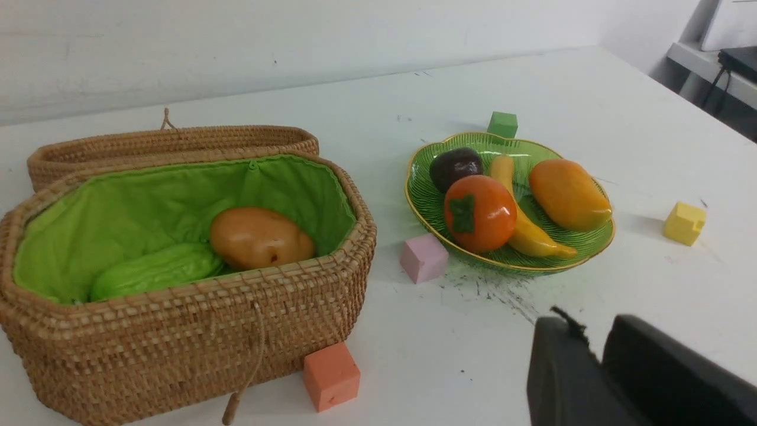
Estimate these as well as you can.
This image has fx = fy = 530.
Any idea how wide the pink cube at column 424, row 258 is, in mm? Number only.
50
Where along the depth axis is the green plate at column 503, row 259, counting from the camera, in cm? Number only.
56.9
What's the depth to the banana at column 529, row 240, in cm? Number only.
55.9
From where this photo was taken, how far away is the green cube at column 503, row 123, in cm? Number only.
73.0
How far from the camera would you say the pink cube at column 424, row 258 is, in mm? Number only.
528
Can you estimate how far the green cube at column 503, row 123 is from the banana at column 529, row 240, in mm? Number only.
230
